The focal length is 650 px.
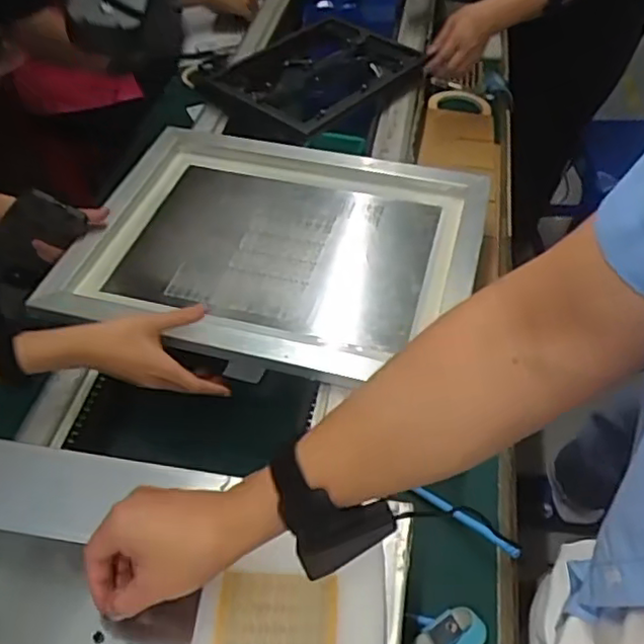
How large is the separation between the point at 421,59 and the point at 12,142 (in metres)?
0.791

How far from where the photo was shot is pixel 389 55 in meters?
1.017

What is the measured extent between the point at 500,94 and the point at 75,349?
2.728 feet

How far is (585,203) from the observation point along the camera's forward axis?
151.6 cm

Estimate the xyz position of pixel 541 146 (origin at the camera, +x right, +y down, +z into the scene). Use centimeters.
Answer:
(48.6, -39.0, 144.5)

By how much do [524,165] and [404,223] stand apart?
2.570 feet

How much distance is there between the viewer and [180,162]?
0.861 m

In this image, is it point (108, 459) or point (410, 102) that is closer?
point (108, 459)

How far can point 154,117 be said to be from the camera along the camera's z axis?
1.184m

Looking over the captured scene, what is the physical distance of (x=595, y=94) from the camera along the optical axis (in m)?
1.378

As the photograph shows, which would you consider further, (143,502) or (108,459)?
(108,459)

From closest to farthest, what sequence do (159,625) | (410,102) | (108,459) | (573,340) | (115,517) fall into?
1. (573,340)
2. (115,517)
3. (159,625)
4. (108,459)
5. (410,102)

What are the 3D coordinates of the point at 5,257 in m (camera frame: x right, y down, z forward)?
(-0.369, -0.075, 0.759)

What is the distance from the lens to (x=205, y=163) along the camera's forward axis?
871 mm

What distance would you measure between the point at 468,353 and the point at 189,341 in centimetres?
37.5

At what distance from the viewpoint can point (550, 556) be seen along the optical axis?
130.7 cm

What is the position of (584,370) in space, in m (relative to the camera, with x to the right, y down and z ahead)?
(0.135, 0.025, 0.334)

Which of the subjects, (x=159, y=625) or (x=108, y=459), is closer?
(x=159, y=625)

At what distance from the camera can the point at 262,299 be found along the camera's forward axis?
726 mm

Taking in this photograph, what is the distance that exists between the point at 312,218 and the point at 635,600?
1.913ft

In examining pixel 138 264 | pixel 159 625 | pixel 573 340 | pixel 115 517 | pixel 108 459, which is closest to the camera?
pixel 573 340

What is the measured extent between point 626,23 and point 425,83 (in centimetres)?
50.2

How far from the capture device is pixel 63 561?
0.520 m
